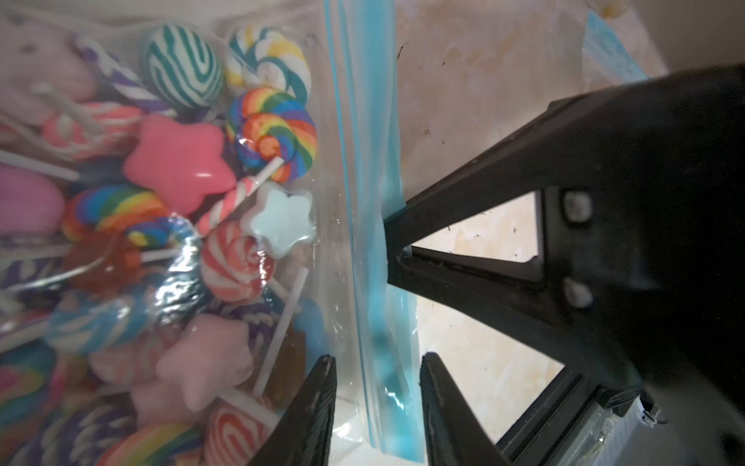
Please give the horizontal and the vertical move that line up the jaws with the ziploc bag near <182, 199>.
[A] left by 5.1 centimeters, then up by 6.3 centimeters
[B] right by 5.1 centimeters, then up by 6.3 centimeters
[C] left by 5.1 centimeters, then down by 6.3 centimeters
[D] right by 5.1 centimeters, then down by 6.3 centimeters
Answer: [A]
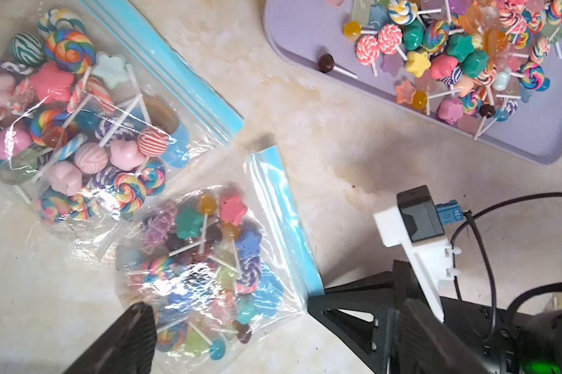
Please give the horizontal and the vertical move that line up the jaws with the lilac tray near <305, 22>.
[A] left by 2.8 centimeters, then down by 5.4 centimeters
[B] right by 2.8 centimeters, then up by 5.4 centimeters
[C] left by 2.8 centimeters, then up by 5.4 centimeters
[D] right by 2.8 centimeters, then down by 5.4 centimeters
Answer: [B]
